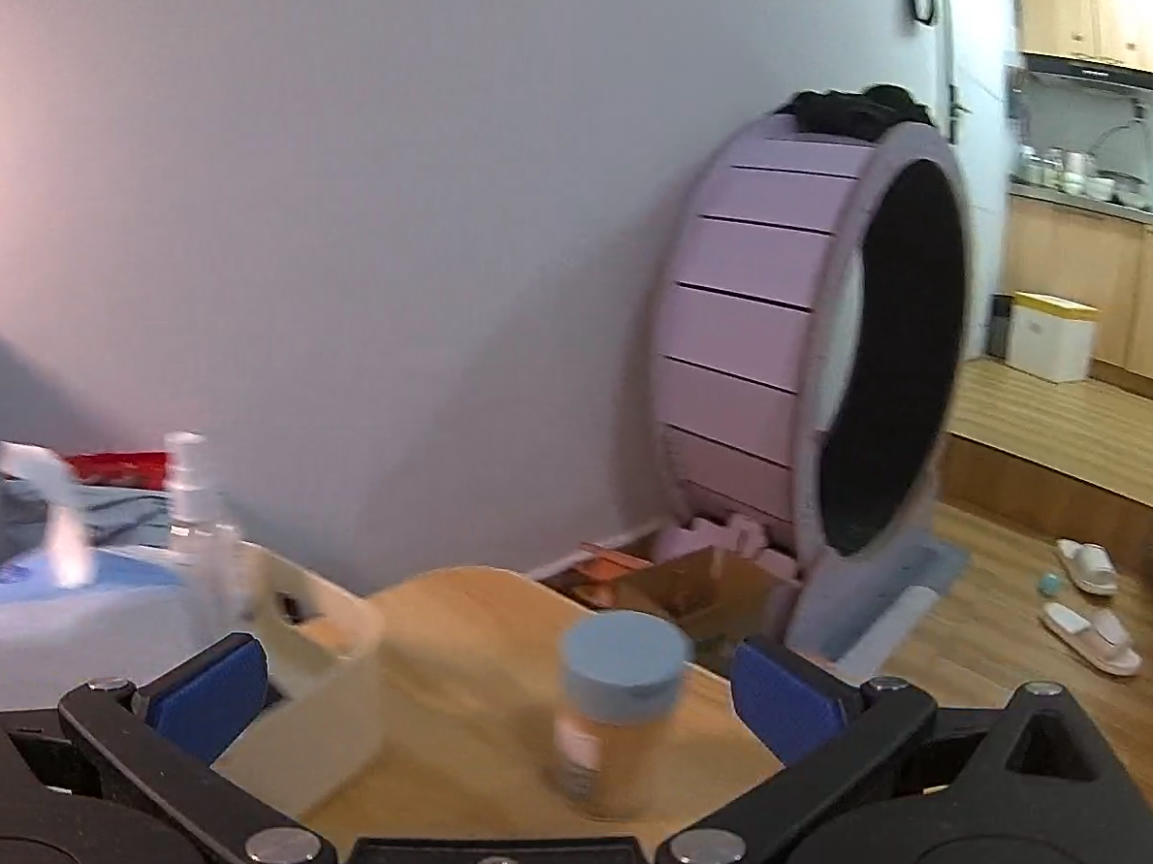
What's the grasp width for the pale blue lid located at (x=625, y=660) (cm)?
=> Looks like 3.9 centimetres.
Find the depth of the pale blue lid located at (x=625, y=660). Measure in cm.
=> I'd estimate 22.9 centimetres.
